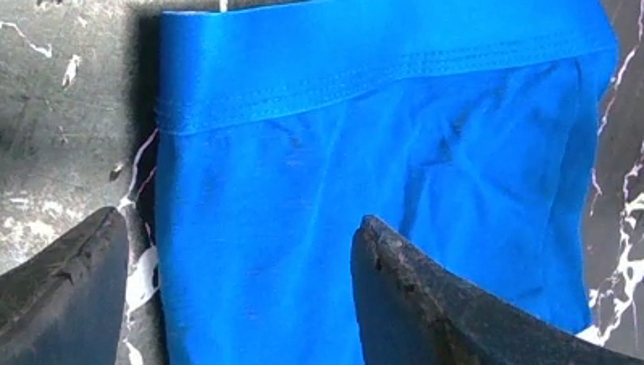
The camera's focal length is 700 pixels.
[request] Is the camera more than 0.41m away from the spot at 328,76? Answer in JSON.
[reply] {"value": false}
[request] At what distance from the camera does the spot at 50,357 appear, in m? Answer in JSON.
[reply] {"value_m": 0.090}
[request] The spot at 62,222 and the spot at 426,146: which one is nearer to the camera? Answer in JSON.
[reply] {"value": "spot at 62,222"}
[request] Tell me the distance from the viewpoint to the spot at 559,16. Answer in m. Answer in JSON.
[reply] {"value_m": 0.239}
